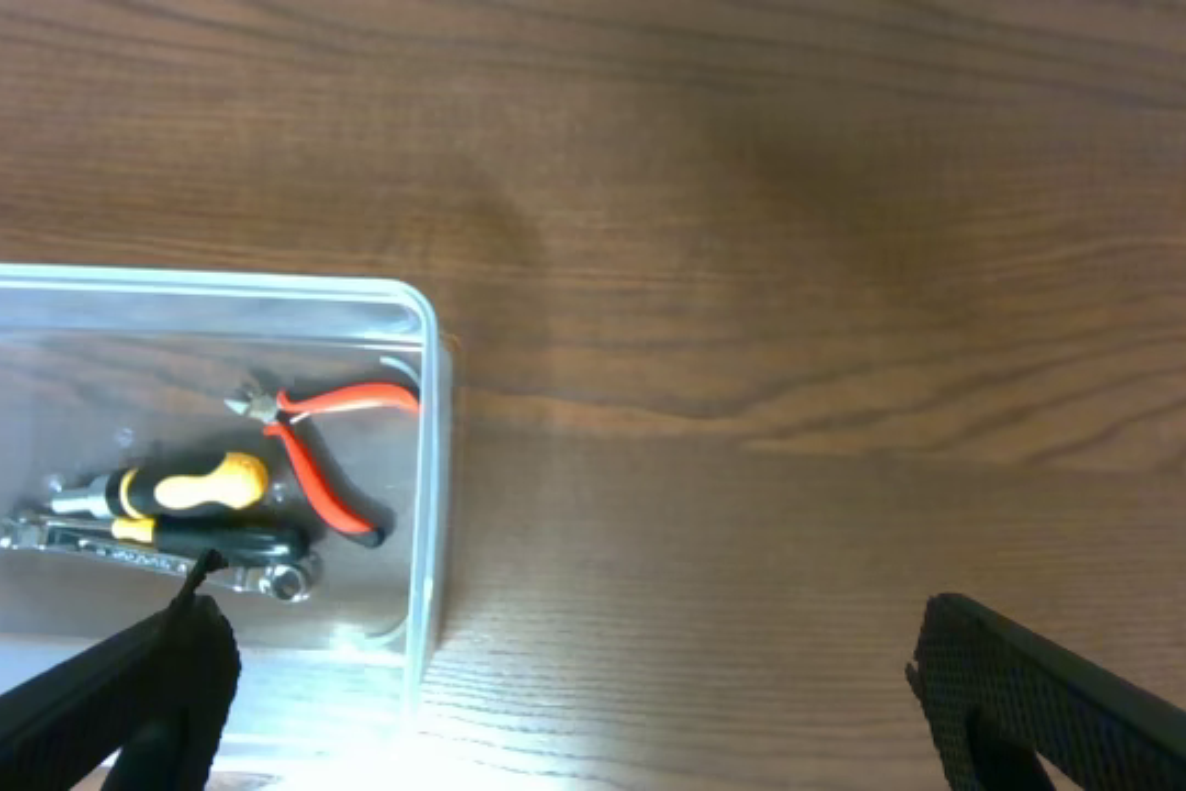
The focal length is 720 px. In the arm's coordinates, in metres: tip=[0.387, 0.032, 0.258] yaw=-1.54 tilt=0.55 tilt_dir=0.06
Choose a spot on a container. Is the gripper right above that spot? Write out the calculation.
Container: at (60, 370)
Going straight down, the gripper lands at: (581, 527)
Gap right in the picture ≈ -0.277 m
Gap up in the picture ≈ 0.078 m
Picture right, in the arm's axes = (cos(yaw), sin(yaw)) = (cos(-1.54), sin(-1.54)) = (0.031, -1.000)
Picture up, in the arm's axes = (-sin(yaw), cos(yaw)) = (1.000, 0.031)
Move = gap right × picture right + gap up × picture up = -0.277 × (0.031, -1.000) + 0.078 × (1.000, 0.031) = (0.069, 0.279) m
Goal = tip + move = (0.387, 0.032) + (0.069, 0.279) = (0.456, 0.311) m
Length of the move = √(0.069² + 0.279²) = 0.287 m
Lined up (within 0.02 m)? 0.287 ≥ 0.02, so no
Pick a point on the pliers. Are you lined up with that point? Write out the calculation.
Pliers: at (260, 405)
Going straight down, the gripper lands at: (581, 527)
Gap right in the picture ≈ -0.167 m
Gap up in the picture ≈ 0.060 m
Picture right, in the arm's axes = (cos(yaw), sin(yaw)) = (cos(-1.54), sin(-1.54)) = (0.031, -1.000)
Picture up, in the arm's axes = (-sin(yaw), cos(yaw)) = (1.000, 0.031)
Move = gap right × picture right + gap up × picture up = -0.167 × (0.031, -1.000) + 0.060 × (1.000, 0.031) = (0.055, 0.169) m
Goal = tip + move = (0.387, 0.032) + (0.055, 0.169) = (0.442, 0.201) m
Length of the move = √(0.055² + 0.169²) = 0.178 m
Lined up (within 0.02 m)? 0.178 ≥ 0.02, so no
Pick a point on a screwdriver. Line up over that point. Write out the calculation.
Screwdriver: at (211, 484)
Going straight down, the gripper lands at: (581, 527)
Gap right in the picture ≈ -0.176 m
Gap up in the picture ≈ 0.019 m
Picture right, in the arm's axes = (cos(yaw), sin(yaw)) = (cos(-1.54), sin(-1.54)) = (0.031, -1.000)
Picture up, in the arm's axes = (-sin(yaw), cos(yaw)) = (1.000, 0.031)
Move = gap right × picture right + gap up × picture up = -0.176 × (0.031, -1.000) + 0.019 × (1.000, 0.031) = (0.014, 0.177) m
Goal = tip + move = (0.387, 0.032) + (0.014, 0.177) = (0.401, 0.209) m
Length of the move = √(0.014² + 0.177²) = 0.178 m
Lined up before the move (within 0.02 m)? 0.178 ≥ 0.02, so no
